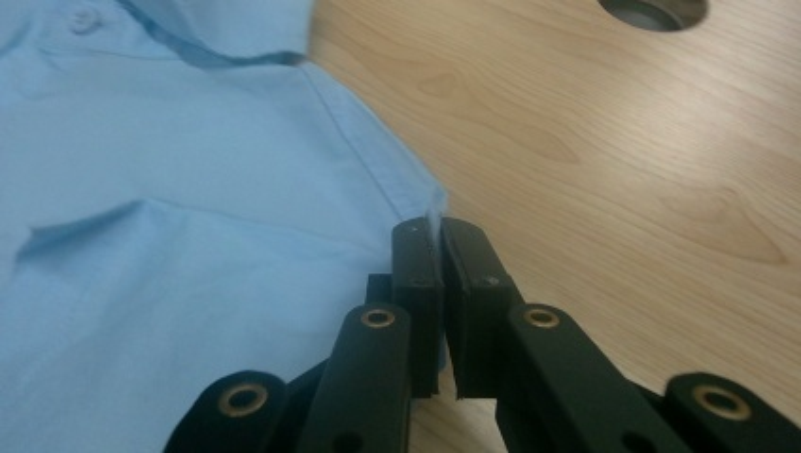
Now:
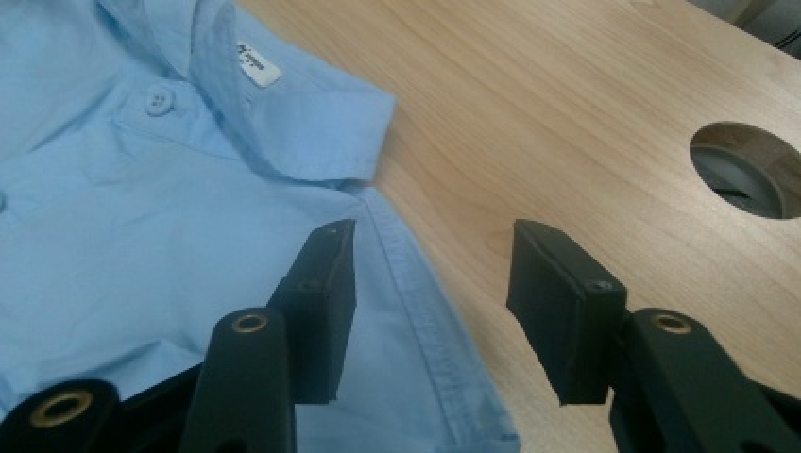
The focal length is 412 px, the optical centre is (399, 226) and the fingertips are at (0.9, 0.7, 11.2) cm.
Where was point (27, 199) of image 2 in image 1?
out of view
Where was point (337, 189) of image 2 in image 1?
[274, 64]
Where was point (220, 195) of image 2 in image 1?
[164, 89]
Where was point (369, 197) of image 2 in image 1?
[306, 67]
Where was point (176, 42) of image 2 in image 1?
out of view
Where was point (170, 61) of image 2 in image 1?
out of view
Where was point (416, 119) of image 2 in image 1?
[339, 3]
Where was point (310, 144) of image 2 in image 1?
[241, 27]
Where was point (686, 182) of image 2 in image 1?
[595, 16]
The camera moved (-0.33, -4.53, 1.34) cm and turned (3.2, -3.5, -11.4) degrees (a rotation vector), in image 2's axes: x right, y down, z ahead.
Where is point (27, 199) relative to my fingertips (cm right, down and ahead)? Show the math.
In image 1: out of view, so can't triangulate
Estimated depth ≈ 13.9 cm
Right of the camera = (x - centre x) * depth / focal length = (27 - 399) * 13.9 / 412 = -12.6 cm
Down from the camera = (y - centre y) * depth / focal length = (199 - 226) * 13.9 / 412 = -0.9 cm
Offset = (right, down, depth) - fingertips = (-12.6, -0.9, 13.9) - (0.9, 0.7, 11.2) = (-13.5, -1.6, 2.7) cm
Would closing now pinch that exact spot? no
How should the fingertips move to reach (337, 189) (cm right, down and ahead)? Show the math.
In image 1: (274, 64)
Lens distortion: small
Without the rotation = (274, 64) rotated by (-3.2, 3.5, 11.4) degrees = (334, 74)
Parallax in y = 74 - 189 = -115 px
Pixels from centre = 74 - 226 = -152 px
Depth = (focal length * move down - pixels from centre * move ahead) / parallax = (412 * (-4.53) - (-152) * 1.34) / (-115) = (-1866.36 - (-203.68)) / (-115) = -1662.68 / (-115) = 14.5 cm
Right of the camera = (x - centre x) * depth / focal length = (337 - 399) * 14.5 / 412 = -2.2 cm
Down from the camera = (y - centre y) * depth / focal length = (189 - 226) * 14.5 / 412 = -1.3 cm
Offset = (right, down, depth) - fingertips = (-2.2, -1.3, 14.5) - (0.9, 0.7, 11.2) = (-3.1, -2.0, 3.3) cm
Would closing now pinch that exact spot? no
